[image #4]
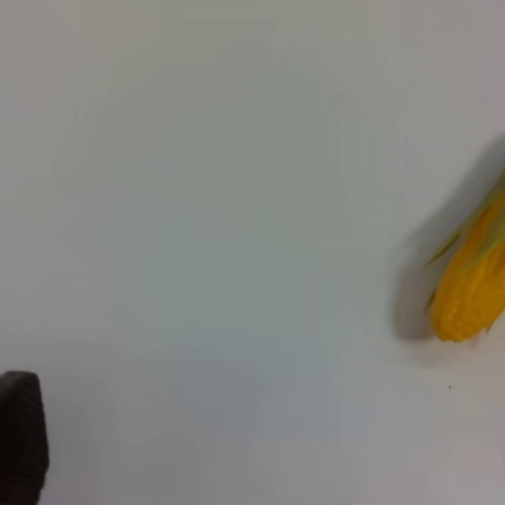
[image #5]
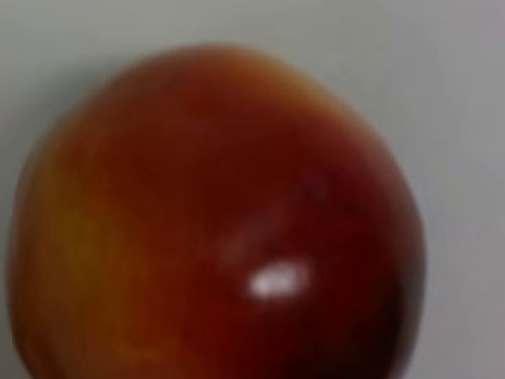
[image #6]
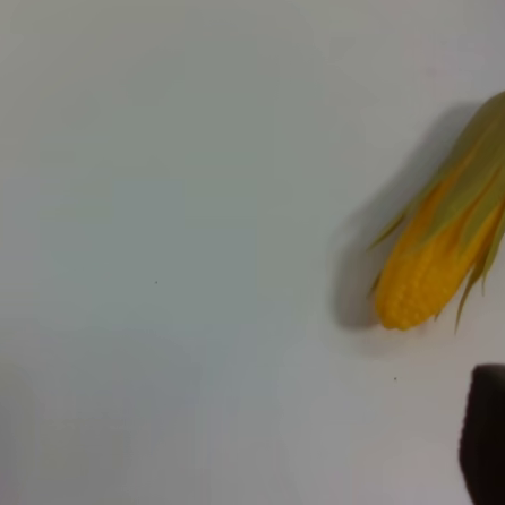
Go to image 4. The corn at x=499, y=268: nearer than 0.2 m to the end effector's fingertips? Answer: No.
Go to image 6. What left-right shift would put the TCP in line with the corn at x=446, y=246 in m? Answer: Right 0.128 m.
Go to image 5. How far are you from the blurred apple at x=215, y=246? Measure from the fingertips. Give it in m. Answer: 0.020 m.
